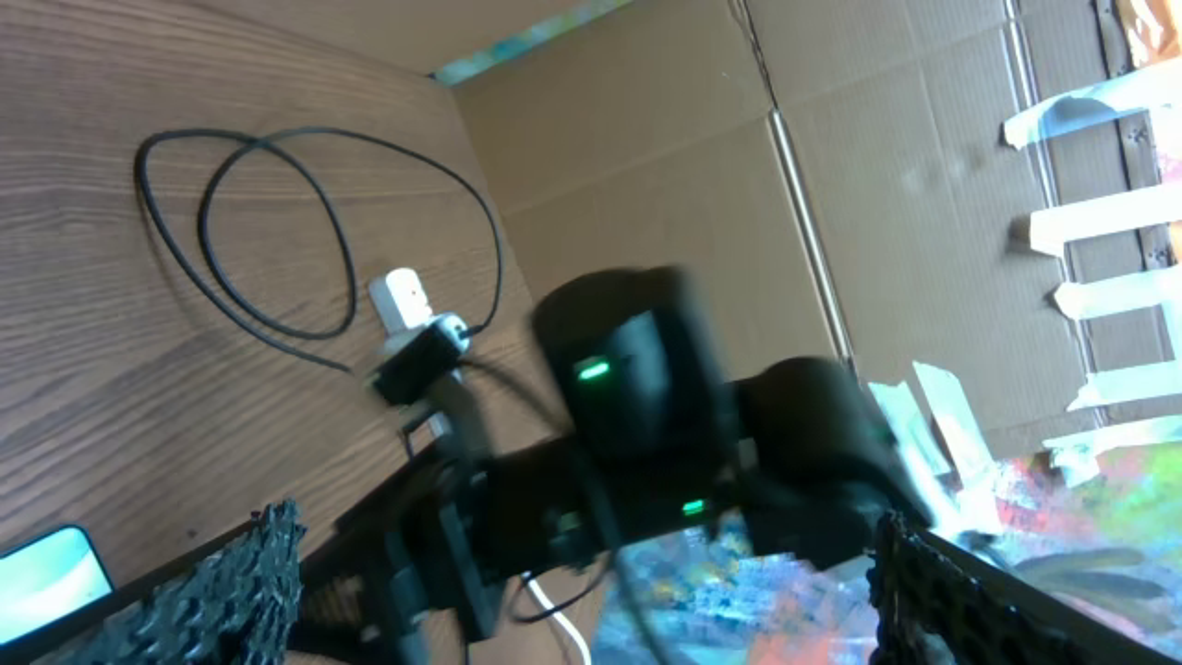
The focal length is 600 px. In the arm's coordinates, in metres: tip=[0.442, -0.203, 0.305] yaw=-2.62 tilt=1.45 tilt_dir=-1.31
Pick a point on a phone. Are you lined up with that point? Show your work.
Phone: at (56, 579)
Where the gripper would land if it went straight down: left of the picture
Gap right in the picture ≈ 0.063 m
Gap up in the picture ≈ 0.080 m
Picture right, in the arm's axes = (cos(yaw), sin(yaw)) = (cos(-2.62), sin(-2.62)) = (-0.867, -0.498)
Picture up, in the arm's axes = (-sin(yaw), cos(yaw)) = (0.498, -0.867)
Move = gap right × picture right + gap up × picture up = 0.063 × (-0.867, -0.498) + 0.080 × (0.498, -0.867) = (-0.015, -0.101) m
Target = tip + move = (0.442, -0.203) + (-0.015, -0.101) = (0.427, -0.304) m
Length of the move = √((-0.015)² + (-0.101)²) = 0.102 m
Lined up (within 0.02 m)? 0.102 ≥ 0.02, so no
